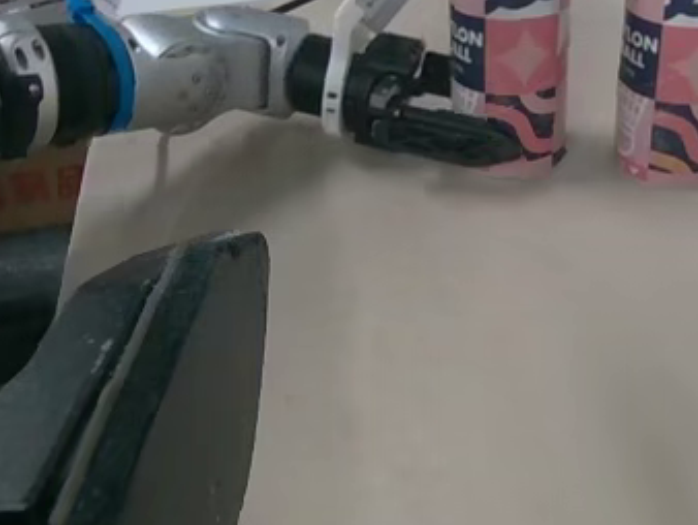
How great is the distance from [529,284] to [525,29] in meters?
0.133

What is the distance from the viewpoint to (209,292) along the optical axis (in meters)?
0.079

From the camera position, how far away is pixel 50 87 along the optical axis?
39.6 centimetres

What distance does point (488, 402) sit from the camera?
1.021ft

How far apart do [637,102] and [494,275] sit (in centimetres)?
12.9

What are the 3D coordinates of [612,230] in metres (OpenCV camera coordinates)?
(0.130, -0.016, 0.389)

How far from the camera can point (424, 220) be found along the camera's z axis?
1.354 feet

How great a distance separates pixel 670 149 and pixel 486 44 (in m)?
0.113

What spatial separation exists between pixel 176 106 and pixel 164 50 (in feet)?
0.100

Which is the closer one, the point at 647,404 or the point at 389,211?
the point at 647,404

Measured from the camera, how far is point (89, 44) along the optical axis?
1.342ft

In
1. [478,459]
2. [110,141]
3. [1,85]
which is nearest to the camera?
[478,459]

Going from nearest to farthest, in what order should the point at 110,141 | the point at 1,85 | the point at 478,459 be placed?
the point at 478,459 < the point at 1,85 < the point at 110,141

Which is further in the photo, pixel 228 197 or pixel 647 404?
pixel 228 197

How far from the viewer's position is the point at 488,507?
0.274 meters

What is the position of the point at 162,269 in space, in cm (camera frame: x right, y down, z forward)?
(-1.7, 0.0, 8.0)

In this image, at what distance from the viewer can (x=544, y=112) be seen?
16.84 inches

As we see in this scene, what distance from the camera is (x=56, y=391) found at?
0.214ft

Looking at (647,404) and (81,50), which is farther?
(81,50)

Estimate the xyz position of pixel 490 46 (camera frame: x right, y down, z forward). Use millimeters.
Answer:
(73, -112, 407)

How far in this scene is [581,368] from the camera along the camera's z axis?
1.041ft

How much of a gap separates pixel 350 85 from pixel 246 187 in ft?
0.261

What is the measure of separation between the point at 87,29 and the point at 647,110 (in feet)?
0.948
